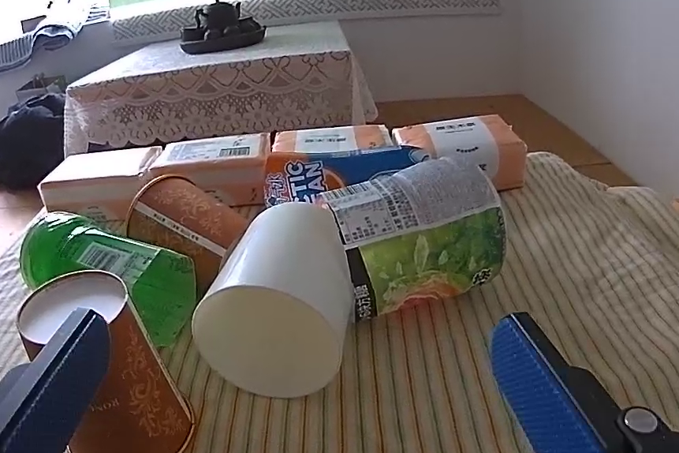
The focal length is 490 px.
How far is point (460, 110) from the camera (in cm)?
164.2
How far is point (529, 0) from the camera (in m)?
1.561
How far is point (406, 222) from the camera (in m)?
0.256
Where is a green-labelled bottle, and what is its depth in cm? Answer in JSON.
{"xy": [61, 243], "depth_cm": 28.6}
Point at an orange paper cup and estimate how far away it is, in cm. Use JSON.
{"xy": [136, 424], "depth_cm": 18.5}
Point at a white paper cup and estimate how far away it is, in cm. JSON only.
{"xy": [272, 321], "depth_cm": 21.5}
